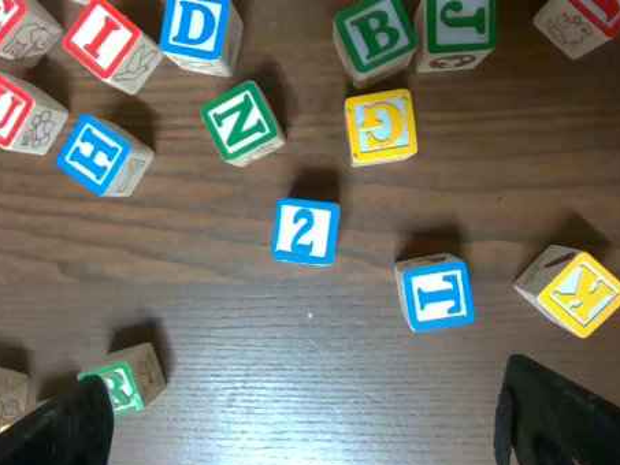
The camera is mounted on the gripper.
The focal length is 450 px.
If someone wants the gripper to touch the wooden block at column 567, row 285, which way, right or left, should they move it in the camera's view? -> right
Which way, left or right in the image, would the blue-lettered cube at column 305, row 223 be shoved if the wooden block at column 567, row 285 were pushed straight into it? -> left
